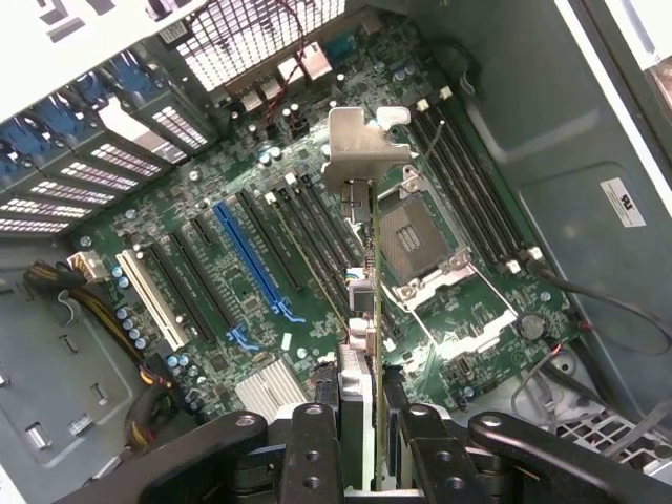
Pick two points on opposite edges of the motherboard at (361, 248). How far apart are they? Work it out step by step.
Real span ≈ 30.7 cm
Endpoints: (172, 374), (493, 162)
Span in the image = √((493 − 172)² + (374 − 162)²) = 385 px
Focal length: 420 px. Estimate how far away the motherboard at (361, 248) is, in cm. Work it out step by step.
Distance from the camera = focal length × real span ÷ span in the image = 420 × 30.7 ÷ 385 = 33.5 cm
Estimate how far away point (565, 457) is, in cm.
8.7
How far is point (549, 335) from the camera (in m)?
0.340
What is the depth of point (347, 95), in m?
0.327
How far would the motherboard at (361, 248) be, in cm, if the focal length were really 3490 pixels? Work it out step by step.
Distance from the camera = focal length × real span ÷ span in the image = 3490 × 30.7 ÷ 385 = 278.3 cm
